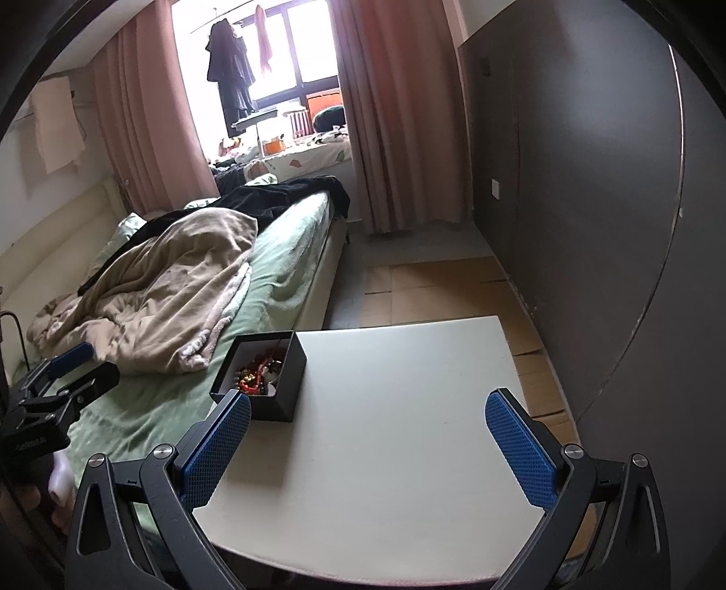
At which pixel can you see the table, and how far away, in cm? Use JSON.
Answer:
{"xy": [386, 454], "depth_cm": 28.3}

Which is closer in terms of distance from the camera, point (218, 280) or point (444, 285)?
point (218, 280)

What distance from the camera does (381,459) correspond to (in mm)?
280

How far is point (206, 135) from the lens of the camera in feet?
5.228

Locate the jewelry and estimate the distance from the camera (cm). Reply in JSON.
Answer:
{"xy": [259, 379], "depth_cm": 35.6}

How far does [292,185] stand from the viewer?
123.8 cm

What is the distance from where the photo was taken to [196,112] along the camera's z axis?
132.4cm

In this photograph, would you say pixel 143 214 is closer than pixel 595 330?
No

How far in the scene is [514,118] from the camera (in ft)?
2.462

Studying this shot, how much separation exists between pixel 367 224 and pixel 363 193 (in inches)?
7.89

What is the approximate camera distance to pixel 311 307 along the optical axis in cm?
89.7

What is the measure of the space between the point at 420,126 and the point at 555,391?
4.680 ft

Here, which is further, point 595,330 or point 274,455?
point 595,330

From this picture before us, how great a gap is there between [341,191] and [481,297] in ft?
2.781

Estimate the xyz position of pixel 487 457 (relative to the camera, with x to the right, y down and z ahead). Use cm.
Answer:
(12.9, 15.5, 25.1)

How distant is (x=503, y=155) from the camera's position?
958 mm

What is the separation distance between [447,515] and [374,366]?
0.226 metres

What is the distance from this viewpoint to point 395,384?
35.7cm

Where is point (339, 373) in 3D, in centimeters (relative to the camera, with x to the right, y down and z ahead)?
(-3.9, 8.6, 38.9)
